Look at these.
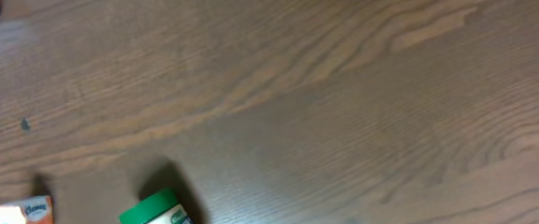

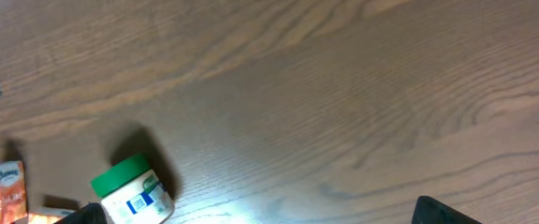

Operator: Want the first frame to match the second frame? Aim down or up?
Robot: down
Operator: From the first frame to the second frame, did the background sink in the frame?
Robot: no
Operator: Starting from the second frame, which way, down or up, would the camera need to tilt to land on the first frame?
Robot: up
